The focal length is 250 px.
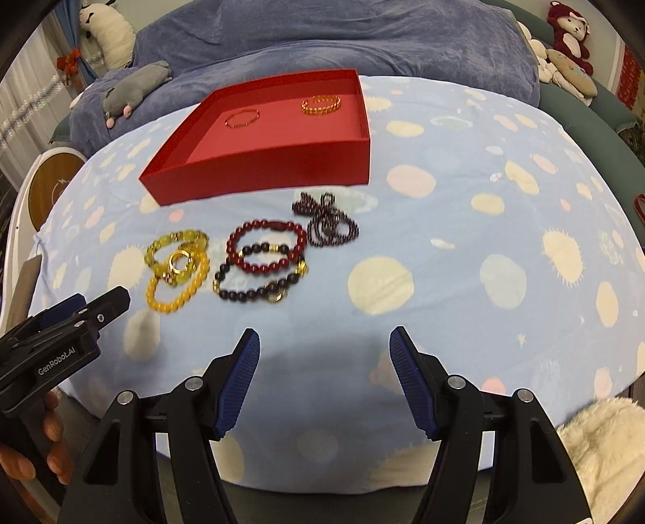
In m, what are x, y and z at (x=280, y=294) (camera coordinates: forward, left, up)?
(0.176, 0.030, -0.023)

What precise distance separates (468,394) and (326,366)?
0.096 m

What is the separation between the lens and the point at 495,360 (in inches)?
5.16

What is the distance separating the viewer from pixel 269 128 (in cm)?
30.8

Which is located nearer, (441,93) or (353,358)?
(353,358)

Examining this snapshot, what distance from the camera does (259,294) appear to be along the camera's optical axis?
0.570ft

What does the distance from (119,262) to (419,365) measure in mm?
300

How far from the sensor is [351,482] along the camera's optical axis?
4.16 inches

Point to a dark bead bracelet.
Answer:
[242,296]

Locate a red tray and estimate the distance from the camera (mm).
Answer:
(262, 172), 214 mm

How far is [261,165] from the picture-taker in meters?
0.208

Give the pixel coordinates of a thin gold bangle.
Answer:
(242, 119)

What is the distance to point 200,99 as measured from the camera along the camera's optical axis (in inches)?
29.36

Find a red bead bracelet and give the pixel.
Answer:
(262,268)

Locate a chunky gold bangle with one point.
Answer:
(322,105)

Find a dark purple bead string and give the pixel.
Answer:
[327, 225]

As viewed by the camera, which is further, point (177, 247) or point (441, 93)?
point (441, 93)

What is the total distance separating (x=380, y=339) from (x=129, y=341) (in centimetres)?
20.9

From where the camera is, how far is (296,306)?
0.563ft

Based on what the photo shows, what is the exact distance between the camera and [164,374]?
0.151m

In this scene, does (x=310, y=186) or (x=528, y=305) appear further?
(x=310, y=186)

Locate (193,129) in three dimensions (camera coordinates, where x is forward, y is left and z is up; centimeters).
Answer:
(29.9, 18.9, 19.6)

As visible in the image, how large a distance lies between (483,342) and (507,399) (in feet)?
0.284
